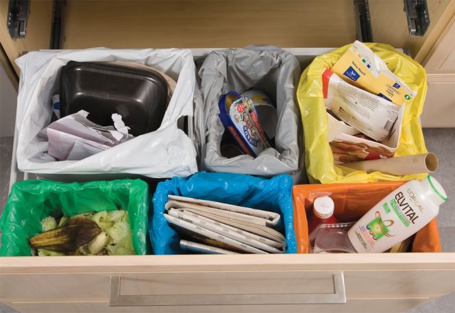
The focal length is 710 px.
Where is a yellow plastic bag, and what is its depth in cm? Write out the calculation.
Position in the image: (319, 117)
Edges: (305, 157), (423, 69)
Size in the image = √((423 - 305)² + (157 - 69)²) = 147 px
Physical size ≈ 26.4 cm
Distance from the camera = focal length × physical size / size in the image = 710 × 26.4 / 147 = 127.5 cm
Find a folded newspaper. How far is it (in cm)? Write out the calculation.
Position in the image: (225, 227)
Edges: (164, 214), (285, 242)
Size in the image = √((285 - 164)² + (242 - 214)²) = 124 px
Physical size ≈ 20.8 cm
Distance from the camera = focal length × physical size / size in the image = 710 × 20.8 / 124 = 119.1 cm
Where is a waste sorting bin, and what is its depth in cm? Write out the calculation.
Position in the image: (121, 156)
Edges: (17, 108), (191, 119)
Size in the image = √((191 - 17)² + (119 - 108)²) = 174 px
Physical size ≈ 30.7 cm
Distance from the camera = focal length × physical size / size in the image = 710 × 30.7 / 174 = 125.3 cm
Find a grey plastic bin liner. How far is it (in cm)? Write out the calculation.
Position in the image: (240, 80)
Edges: (238, 48), (266, 174)
Size in the image = √((266 - 238)² + (174 - 48)²) = 129 px
Physical size ≈ 23.9 cm
Distance from the camera = focal length × physical size / size in the image = 710 × 23.9 / 129 = 131.5 cm
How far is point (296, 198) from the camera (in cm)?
121.5
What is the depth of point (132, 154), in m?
1.21
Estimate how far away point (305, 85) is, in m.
1.28
